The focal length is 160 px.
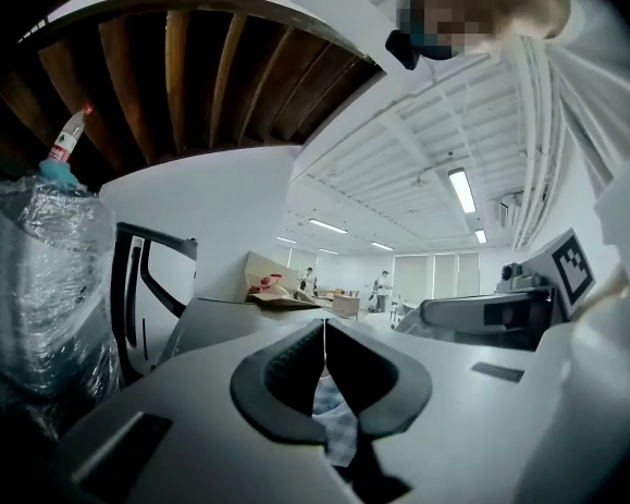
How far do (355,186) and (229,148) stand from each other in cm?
204.3

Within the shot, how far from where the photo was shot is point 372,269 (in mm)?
5650

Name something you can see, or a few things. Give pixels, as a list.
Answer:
- cloth (334, 417)

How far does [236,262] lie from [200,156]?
3.412 ft

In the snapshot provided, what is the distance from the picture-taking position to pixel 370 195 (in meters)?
2.843

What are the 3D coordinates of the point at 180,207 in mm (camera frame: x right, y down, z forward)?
(-1143, -360, 1142)

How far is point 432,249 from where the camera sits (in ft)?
16.056

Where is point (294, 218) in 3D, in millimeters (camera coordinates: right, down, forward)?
(-549, -888, 4250)

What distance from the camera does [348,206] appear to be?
10.314 feet

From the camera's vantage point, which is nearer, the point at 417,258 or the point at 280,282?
the point at 280,282

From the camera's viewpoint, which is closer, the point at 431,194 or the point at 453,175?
the point at 453,175

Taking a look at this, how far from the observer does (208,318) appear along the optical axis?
0.401 m

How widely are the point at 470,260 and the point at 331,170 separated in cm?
538.0

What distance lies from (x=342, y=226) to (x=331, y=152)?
2936 mm

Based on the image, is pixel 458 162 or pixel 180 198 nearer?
pixel 180 198

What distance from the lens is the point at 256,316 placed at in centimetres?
52.3

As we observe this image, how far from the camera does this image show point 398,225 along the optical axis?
12.851 ft

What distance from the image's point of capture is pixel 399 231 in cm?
416.9
